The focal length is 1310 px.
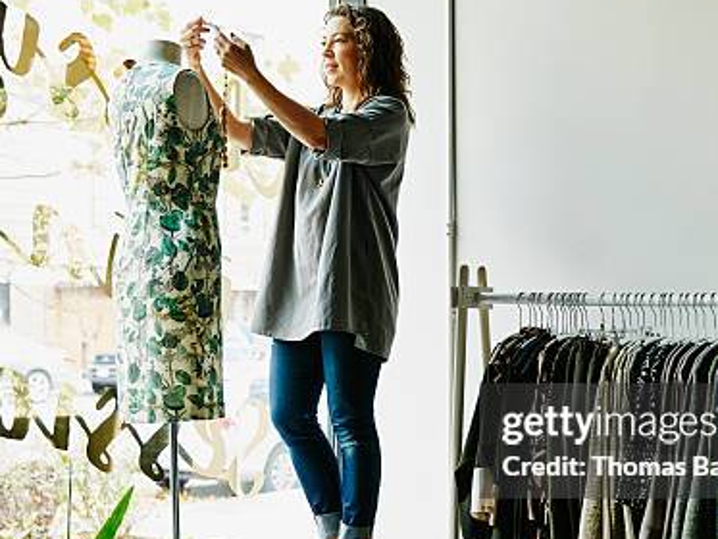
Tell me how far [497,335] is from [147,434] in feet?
3.28

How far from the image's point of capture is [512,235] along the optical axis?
11.5ft

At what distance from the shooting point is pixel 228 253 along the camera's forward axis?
11.4 feet

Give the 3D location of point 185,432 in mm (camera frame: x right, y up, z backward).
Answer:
(-434, -407, -3265)

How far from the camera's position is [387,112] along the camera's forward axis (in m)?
2.98

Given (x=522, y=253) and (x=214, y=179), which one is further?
(x=522, y=253)

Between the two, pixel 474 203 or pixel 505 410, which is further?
pixel 474 203

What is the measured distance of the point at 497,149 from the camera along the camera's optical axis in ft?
11.7

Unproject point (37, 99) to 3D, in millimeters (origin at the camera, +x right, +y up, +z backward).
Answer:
(-702, 372, -2874)

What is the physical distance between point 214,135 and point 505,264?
115cm

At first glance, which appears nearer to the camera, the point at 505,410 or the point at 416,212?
the point at 505,410

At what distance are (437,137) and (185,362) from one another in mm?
1361

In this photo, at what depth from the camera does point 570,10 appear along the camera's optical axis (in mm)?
3433

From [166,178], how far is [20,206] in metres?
0.45

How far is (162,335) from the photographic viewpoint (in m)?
2.55

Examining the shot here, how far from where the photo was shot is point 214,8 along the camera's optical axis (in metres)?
3.37

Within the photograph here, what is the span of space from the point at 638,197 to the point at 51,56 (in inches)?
57.7

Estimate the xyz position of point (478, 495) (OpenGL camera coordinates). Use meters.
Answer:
(0.27, -0.51, -2.95)

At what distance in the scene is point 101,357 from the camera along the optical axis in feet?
9.84

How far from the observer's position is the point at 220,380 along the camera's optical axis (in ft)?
8.73

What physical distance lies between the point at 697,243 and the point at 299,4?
131cm
